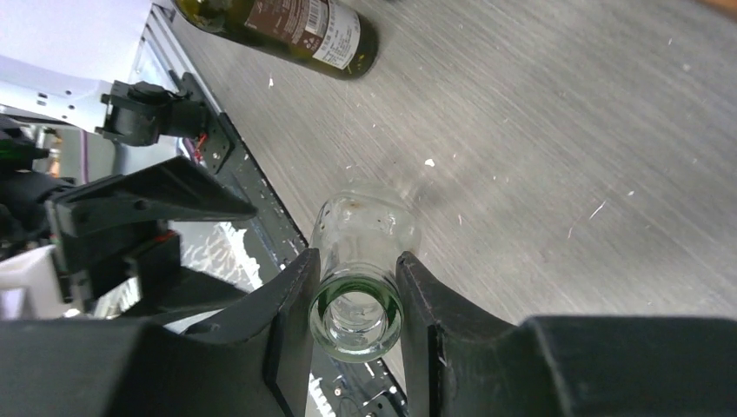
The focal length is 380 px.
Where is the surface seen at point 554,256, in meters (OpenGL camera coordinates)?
(0.158, -0.036, -0.312)

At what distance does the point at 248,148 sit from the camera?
56.9 cm

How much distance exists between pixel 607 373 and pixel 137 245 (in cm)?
34.7

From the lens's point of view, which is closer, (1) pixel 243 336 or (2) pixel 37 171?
(1) pixel 243 336

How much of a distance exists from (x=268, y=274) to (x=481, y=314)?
1.591 feet

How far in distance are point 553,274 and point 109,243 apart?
1.144 ft

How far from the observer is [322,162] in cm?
47.2

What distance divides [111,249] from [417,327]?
0.898 feet

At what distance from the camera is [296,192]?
50.0 centimetres

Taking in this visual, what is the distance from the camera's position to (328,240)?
0.507 ft

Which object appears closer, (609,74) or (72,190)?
(72,190)

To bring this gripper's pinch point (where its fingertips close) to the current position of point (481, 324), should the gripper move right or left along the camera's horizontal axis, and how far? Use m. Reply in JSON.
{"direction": "right", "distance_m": 0.027}

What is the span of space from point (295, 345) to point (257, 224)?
47.9 cm

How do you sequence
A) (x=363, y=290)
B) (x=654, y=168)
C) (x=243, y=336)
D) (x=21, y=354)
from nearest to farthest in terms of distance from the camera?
1. (x=21, y=354)
2. (x=243, y=336)
3. (x=363, y=290)
4. (x=654, y=168)

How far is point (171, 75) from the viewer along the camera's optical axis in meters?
0.703

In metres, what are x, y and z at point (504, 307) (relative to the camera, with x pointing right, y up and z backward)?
(0.127, -0.085, -0.339)

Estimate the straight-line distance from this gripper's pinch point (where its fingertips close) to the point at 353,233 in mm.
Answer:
13

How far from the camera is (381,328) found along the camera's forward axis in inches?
4.88

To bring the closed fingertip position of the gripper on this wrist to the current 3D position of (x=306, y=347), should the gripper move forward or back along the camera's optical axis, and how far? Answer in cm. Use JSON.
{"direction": "back", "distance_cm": 3.3}

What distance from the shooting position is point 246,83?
563mm

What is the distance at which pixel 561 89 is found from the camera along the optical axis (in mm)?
305

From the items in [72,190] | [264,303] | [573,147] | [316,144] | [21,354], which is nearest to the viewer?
[21,354]

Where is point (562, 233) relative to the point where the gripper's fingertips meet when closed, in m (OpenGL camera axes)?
(0.166, 0.001, -0.158)

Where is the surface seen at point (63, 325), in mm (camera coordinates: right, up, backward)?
(-27, -10, -34)

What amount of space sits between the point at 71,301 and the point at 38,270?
0.128ft

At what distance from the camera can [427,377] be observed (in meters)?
0.079

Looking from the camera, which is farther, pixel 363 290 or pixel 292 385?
pixel 363 290
